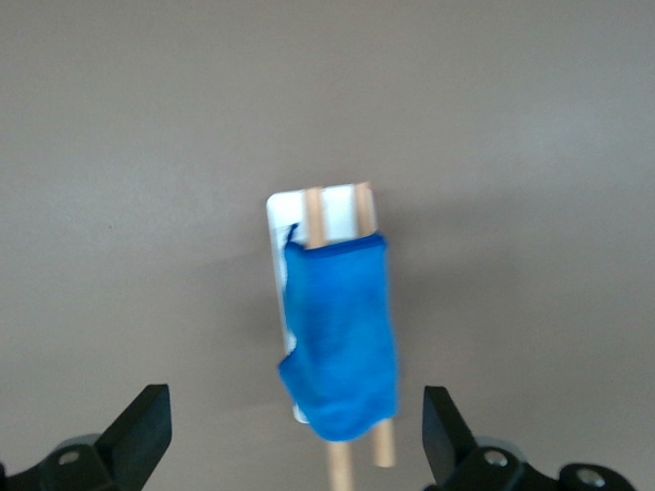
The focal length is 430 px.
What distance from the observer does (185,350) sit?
0.440 m

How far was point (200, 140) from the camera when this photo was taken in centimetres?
42.7

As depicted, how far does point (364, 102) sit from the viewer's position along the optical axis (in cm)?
44.3

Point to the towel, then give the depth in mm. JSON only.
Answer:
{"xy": [340, 334], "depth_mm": 316}

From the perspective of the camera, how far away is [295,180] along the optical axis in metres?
0.440

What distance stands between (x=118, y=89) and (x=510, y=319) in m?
0.475

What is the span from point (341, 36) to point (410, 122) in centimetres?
11.2

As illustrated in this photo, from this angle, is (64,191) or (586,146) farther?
(586,146)

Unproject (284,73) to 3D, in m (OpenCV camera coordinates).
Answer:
(-0.044, -0.173, 0.432)

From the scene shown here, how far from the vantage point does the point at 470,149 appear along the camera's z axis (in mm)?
460

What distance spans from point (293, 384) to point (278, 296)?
104 millimetres

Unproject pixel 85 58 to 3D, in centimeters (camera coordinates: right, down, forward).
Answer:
(-23.3, -18.1, 41.0)

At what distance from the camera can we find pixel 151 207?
16.78 inches

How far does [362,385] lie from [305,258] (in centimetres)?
10.5

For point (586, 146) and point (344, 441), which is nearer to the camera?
point (344, 441)

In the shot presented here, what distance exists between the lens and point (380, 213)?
45.3cm

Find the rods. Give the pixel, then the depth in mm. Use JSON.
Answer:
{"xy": [343, 473], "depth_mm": 335}

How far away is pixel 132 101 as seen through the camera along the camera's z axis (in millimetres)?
417

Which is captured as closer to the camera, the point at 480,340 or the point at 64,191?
the point at 64,191
